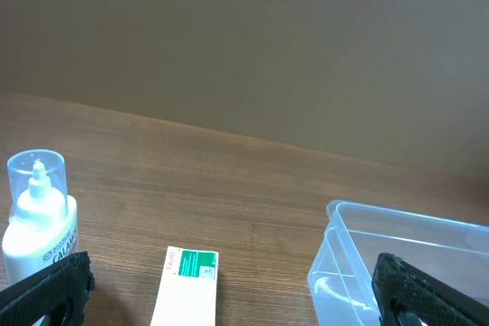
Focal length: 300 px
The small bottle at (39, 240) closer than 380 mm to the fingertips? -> yes
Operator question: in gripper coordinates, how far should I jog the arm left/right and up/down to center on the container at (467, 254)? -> right 259 mm / down 160 mm
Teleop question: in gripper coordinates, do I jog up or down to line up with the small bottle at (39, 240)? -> down
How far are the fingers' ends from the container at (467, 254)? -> ~352 mm
